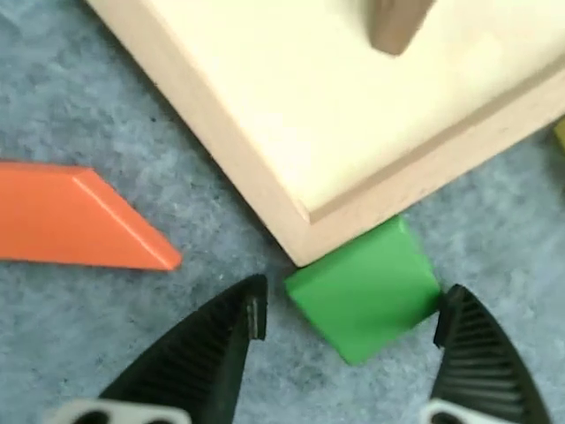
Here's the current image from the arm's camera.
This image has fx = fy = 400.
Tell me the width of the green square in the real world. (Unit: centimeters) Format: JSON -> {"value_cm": 3.4}
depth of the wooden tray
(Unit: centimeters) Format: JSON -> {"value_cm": 10.0}
